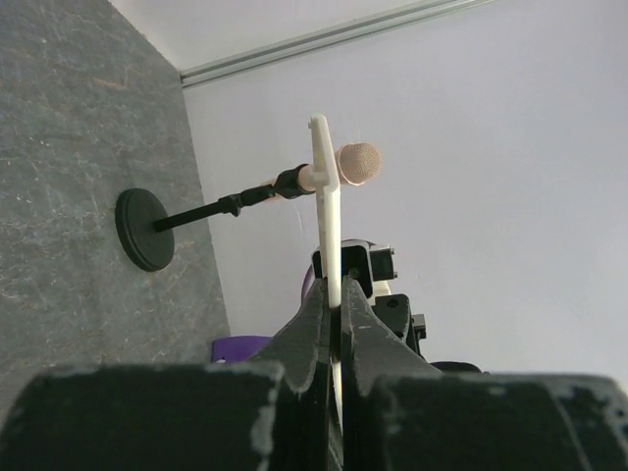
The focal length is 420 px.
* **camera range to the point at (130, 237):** 54 cm
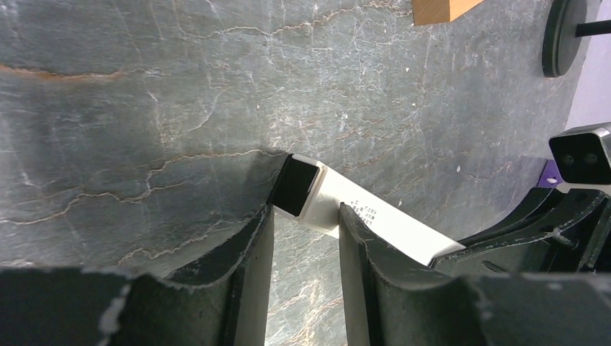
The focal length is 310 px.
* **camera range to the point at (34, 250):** 10 cm
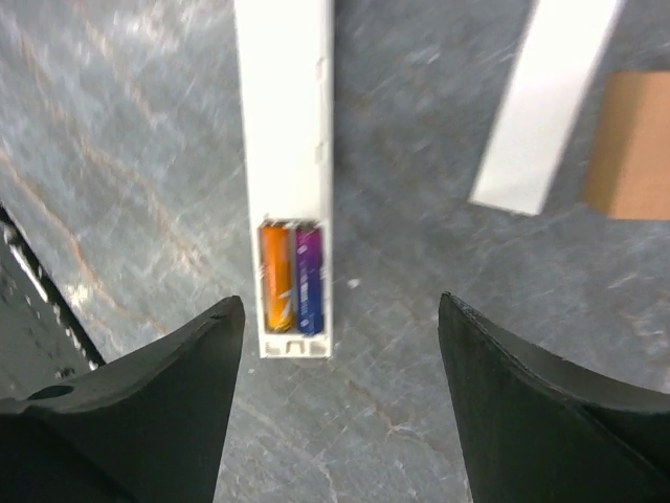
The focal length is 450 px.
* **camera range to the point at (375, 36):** 16 cm
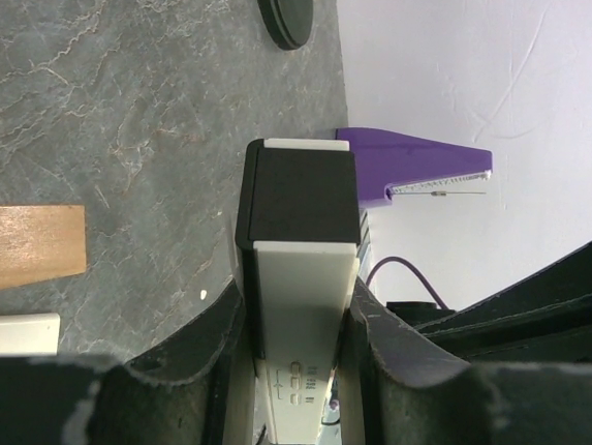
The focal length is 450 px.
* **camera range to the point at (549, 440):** 3 cm
